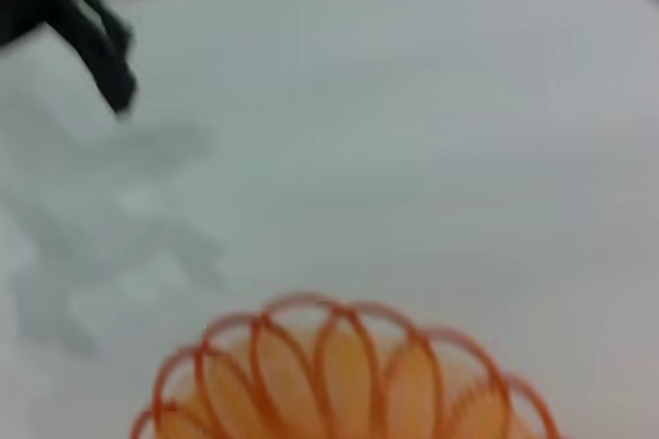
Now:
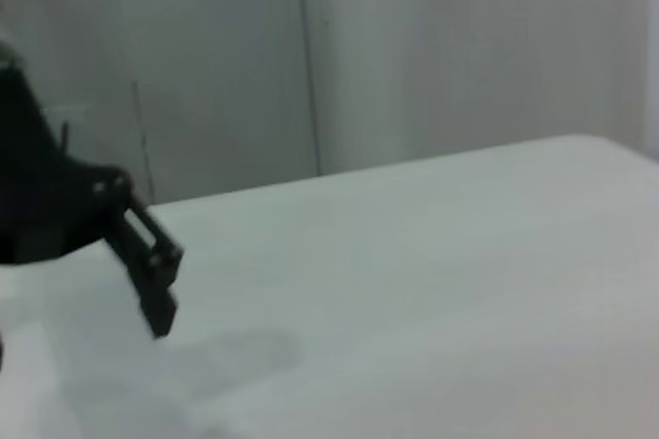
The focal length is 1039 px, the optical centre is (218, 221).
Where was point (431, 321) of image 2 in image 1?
[355, 134]
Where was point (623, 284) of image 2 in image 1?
[547, 101]
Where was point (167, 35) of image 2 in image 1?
out of view
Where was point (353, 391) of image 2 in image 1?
[271, 206]
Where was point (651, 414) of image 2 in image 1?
[552, 237]
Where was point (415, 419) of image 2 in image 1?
[328, 236]
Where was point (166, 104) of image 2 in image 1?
out of view
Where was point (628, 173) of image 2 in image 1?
out of view
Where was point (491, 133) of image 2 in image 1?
out of view
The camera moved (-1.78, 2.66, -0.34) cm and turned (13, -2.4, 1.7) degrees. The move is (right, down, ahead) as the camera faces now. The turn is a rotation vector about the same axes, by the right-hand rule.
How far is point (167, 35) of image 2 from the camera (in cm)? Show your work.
Match in image 1: out of view, so can't triangulate
Estimated depth ~ 232.1 cm
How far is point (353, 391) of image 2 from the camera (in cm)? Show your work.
Match in image 1: (271, 206)
Lens distortion: small
Corrected for the turn = (271, 206) rotated by (-13, 2.4, -1.7) degrees = (320, 443)
Parallax in y = 443 - 391 = 52 px
Pixels from centre = 443 - 221 = 222 px
Depth = (focal length * move down - pixels from centre * move ahead) / parallax = (1039 * 2.66 - 222 * (-0.34)) / 52 = (2763.74 - (-75.48)) / 52 = 2839.22 / 52 = 54.6 cm
